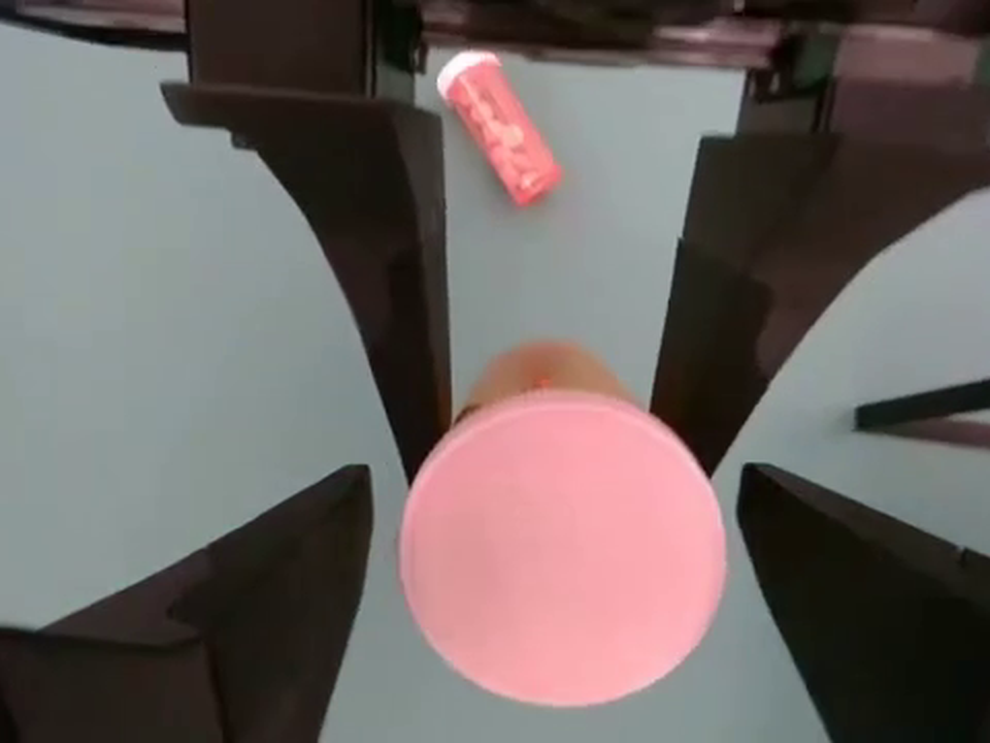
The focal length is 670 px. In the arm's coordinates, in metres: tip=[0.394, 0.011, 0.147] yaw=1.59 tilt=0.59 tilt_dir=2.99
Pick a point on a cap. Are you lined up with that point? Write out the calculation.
Cap: pixel (564, 556)
Going straight down, the gripper lands at: (554, 487)
Gap right in the image ≈ -0.003 m
Gap up in the image ≈ -0.010 m
Image right, in the arm's axes = (cos(yaw), sin(yaw)) = (cos(1.59), sin(1.59)) = (-0.019, 1.000)
Image up, in the arm's axes = (-sin(yaw), cos(yaw)) = (-1.000, -0.019)
Move = gap right × image right + gap up × image up = -0.003 × (-0.019, 1.000) + (-0.010) × (-1.000, -0.019) = (0.010, -0.003) m
New position = tip + move = (0.394, 0.011) + (0.010, -0.003) = (0.404, 0.008) m
Length of the move = √(0.010² + (-0.003)²) = 0.010 m
Lined up (within 0.02 m)? 0.010 < 0.02, so yes
